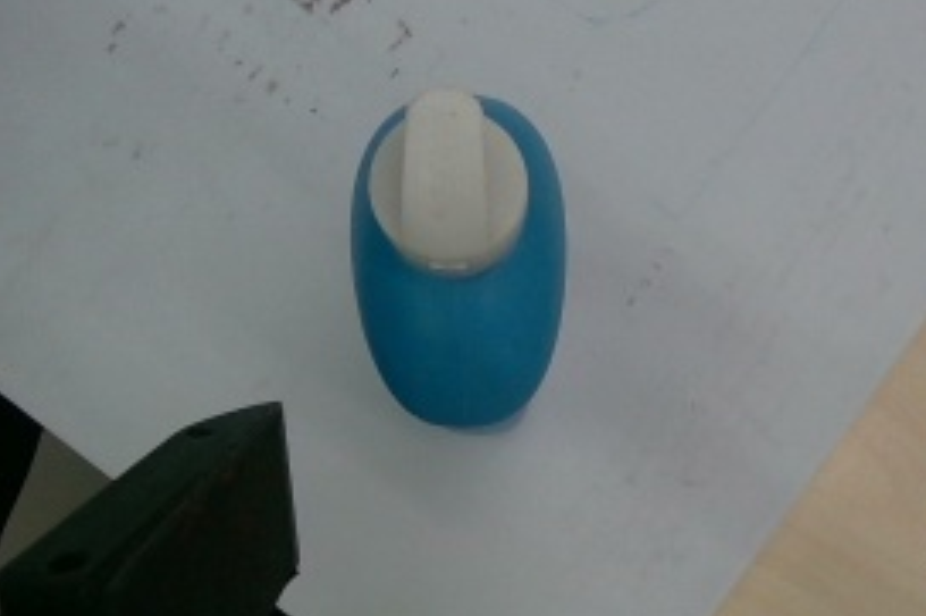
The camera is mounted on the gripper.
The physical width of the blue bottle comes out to 5 cm.
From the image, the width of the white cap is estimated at 3 cm.
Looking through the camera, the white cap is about 14 cm away.
